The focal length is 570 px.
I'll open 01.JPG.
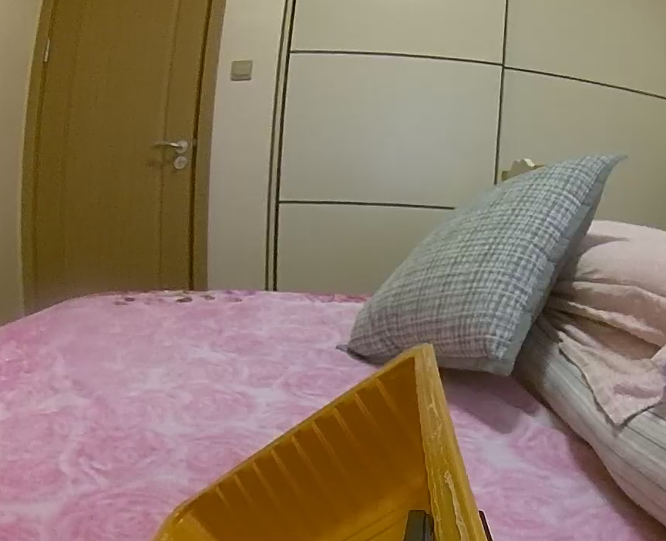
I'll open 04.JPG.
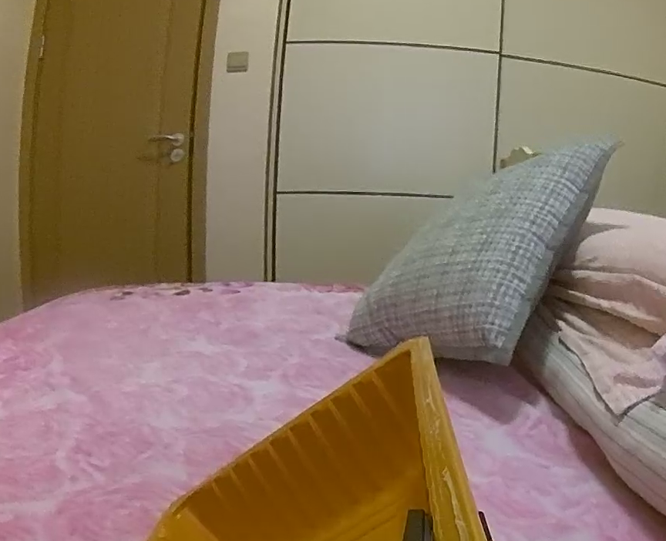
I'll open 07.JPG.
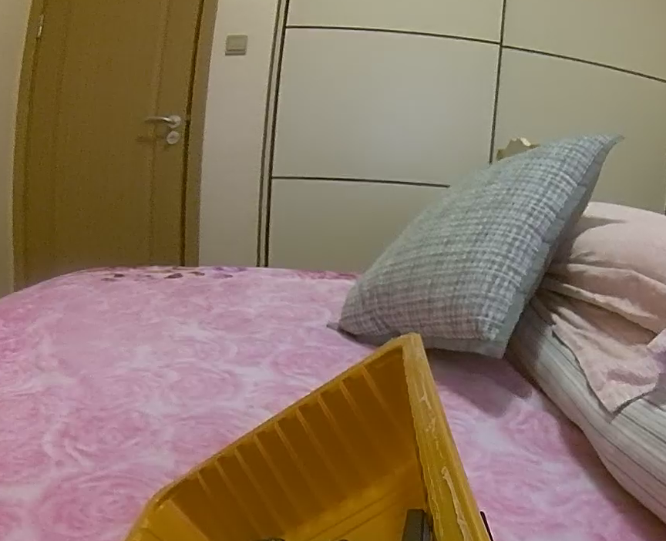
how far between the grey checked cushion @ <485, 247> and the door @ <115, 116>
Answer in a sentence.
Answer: The straight-line distance between the grey checked cushion @ <485, 247> and the door @ <115, 116> is 6.6 ft.
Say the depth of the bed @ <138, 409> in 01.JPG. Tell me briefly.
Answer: The depth at the bed @ <138, 409> in 01.JPG is 2.2 ft.
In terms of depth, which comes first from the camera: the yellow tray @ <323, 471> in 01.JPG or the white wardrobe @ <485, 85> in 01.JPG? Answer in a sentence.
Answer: Between the white wardrobe @ <485, 85> in 01.JPG and the yellow tray @ <323, 471> in 01.JPG, the nearer to the camera turns out to be the yellow tray.
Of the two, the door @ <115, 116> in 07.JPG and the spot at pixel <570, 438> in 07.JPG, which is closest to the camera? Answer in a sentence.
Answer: Of the door @ <115, 116> in 07.JPG and the spot at pixel <570, 438> in 07.JPG, the one in front from the camera's view is the spot at pixel <570, 438> in 07.JPG.
